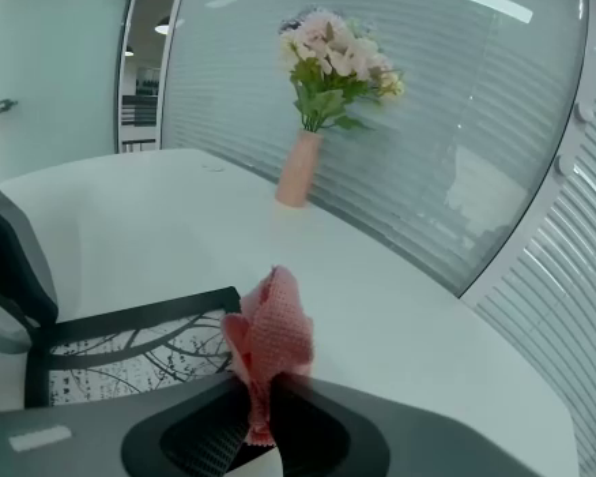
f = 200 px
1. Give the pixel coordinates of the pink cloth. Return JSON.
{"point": [271, 323]}
